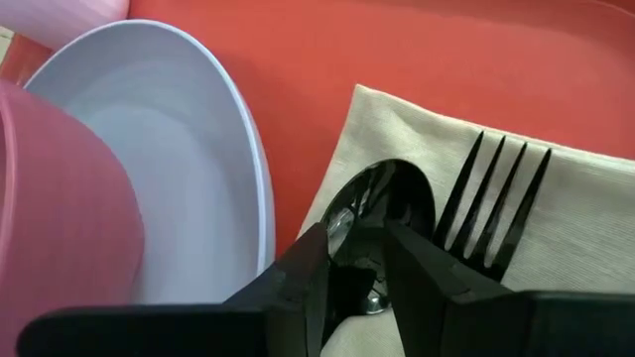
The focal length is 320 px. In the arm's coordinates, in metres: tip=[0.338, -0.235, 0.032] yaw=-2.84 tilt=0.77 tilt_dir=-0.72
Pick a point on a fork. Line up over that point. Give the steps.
Fork: pixel (485, 244)
Spot straight below the gripper: (369, 238)
Offset right in the picture ~ 0.039 m
Offset up in the picture ~ -0.003 m
Picture right, in the arm's axes = (cos(yaw), sin(yaw)) = (cos(-2.84), sin(-2.84)) = (-0.955, -0.297)
Picture up, in the arm's axes = (-sin(yaw), cos(yaw)) = (0.297, -0.955)
Move = offset right * picture right + offset up * picture up = 0.039 * (-0.955, -0.297) + (-0.003) * (0.297, -0.955) = (-0.038, -0.009) m
New position = tip + move = (0.338, -0.235) + (-0.038, -0.009) = (0.300, -0.244) m
Distance to move = sqrt((-0.038)**2 + (-0.009)**2) = 0.039 m
Lined up before moving (within 0.02 m)? 0.039 >= 0.02, so no
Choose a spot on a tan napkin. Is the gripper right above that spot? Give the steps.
Tan napkin: pixel (586, 228)
Spot straight below the gripper: (369, 238)
Offset right in the picture ~ 0.068 m
Offset up in the picture ~ 0.001 m
Picture right, in the arm's axes = (cos(yaw), sin(yaw)) = (cos(-2.84), sin(-2.84)) = (-0.955, -0.297)
Picture up, in the arm's axes = (-sin(yaw), cos(yaw)) = (0.297, -0.955)
Move = offset right * picture right + offset up * picture up = 0.068 * (-0.955, -0.297) + 0.001 * (0.297, -0.955) = (-0.065, -0.021) m
New position = tip + move = (0.338, -0.235) + (-0.065, -0.021) = (0.273, -0.256) m
Distance to move = sqrt((-0.065)**2 + (-0.021)**2) = 0.068 m
Lined up (within 0.02 m)? 0.068 >= 0.02, so no
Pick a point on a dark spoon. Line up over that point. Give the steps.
Dark spoon: pixel (382, 198)
Spot straight below the gripper: (369, 238)
Offset right in the picture ~ 0.006 m
Offset up in the picture ~ 0.015 m
Picture right, in the arm's axes = (cos(yaw), sin(yaw)) = (cos(-2.84), sin(-2.84)) = (-0.955, -0.297)
Picture up, in the arm's axes = (-sin(yaw), cos(yaw)) = (0.297, -0.955)
Move = offset right * picture right + offset up * picture up = 0.006 * (-0.955, -0.297) + 0.015 * (0.297, -0.955) = (-0.001, -0.016) m
New position = tip + move = (0.338, -0.235) + (-0.001, -0.016) = (0.337, -0.251) m
Distance to move = sqrt((-0.001)**2 + (-0.016)**2) = 0.016 m
Lined up before moving (within 0.02 m)? 0.016 < 0.02, so yes
